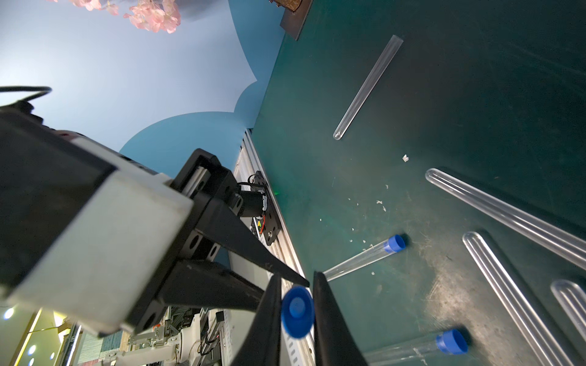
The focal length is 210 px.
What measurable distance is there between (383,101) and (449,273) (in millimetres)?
198

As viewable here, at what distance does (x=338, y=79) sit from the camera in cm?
35.6

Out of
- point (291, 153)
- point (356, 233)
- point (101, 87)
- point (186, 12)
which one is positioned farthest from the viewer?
point (101, 87)

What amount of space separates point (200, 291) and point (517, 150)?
0.822 feet

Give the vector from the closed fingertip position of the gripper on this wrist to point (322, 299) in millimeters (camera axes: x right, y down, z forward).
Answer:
(10, -5, -16)

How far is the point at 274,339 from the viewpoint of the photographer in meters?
0.07

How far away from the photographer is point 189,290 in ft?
0.37

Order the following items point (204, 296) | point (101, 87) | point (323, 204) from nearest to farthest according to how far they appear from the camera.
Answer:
1. point (204, 296)
2. point (323, 204)
3. point (101, 87)

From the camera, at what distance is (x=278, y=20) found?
56.0 centimetres

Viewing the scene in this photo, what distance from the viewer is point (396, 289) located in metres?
0.23

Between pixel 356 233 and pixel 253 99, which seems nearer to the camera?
pixel 356 233

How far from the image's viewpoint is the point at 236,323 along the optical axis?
611 mm

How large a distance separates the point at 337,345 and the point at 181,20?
65.3 centimetres

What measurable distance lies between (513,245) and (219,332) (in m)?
0.85

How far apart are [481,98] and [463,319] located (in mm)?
187

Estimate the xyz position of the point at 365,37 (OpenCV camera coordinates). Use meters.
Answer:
(0.112, -0.191, 0.316)

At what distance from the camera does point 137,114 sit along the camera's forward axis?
59.1cm

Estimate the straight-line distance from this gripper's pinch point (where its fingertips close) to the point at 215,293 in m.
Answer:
0.05

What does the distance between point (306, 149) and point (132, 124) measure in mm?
541

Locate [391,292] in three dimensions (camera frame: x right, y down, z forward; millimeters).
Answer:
(114, 132, 239)

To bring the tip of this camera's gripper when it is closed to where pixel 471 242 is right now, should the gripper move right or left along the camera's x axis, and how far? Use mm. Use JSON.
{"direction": "right", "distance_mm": 157}

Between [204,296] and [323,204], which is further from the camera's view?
[323,204]

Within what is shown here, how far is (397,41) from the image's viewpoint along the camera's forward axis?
0.27 metres

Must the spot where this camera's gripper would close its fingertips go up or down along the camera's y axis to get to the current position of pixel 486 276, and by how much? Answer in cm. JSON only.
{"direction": "down", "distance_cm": 3.1}

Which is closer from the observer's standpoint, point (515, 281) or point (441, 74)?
point (515, 281)

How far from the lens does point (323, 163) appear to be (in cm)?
36.6

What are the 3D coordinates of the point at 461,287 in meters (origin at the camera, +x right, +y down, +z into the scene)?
(0.152, 0.098, 0.186)
